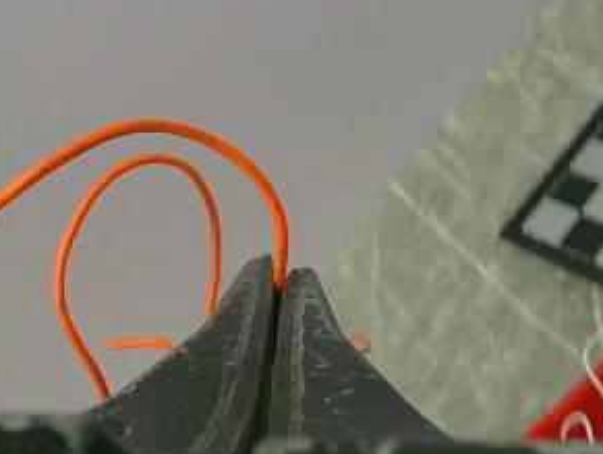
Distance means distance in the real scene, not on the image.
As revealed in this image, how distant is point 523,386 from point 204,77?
13.70 inches

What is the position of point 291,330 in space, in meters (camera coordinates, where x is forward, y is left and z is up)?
(0.109, 0.001, -0.014)

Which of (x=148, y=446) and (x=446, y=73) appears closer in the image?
(x=148, y=446)

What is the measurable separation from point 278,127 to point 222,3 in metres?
0.12

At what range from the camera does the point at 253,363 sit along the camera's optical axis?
9.8 centimetres

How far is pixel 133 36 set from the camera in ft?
1.96

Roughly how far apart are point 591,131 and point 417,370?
26.4 cm

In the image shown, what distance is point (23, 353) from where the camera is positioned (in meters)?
0.63

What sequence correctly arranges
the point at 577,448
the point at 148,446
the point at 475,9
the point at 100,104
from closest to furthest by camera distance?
the point at 577,448, the point at 148,446, the point at 100,104, the point at 475,9

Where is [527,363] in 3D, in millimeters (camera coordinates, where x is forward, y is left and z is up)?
(637, -177, -107)

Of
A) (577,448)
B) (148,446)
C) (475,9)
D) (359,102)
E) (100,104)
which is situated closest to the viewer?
(577,448)

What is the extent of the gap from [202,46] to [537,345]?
0.35m

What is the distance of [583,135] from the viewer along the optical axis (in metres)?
0.72

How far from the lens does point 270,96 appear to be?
0.69 metres

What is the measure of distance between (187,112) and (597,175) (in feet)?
1.15

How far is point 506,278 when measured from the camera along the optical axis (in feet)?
2.27

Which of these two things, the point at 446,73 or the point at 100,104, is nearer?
the point at 100,104

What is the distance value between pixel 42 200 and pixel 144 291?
126 millimetres

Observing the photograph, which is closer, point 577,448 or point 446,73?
point 577,448

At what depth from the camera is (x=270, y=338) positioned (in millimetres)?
111

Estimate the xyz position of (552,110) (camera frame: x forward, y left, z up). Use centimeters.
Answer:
(77.7, -24.3, 11.3)

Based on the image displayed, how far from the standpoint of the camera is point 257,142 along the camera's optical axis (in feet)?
2.30

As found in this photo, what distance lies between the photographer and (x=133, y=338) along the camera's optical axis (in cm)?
69.4
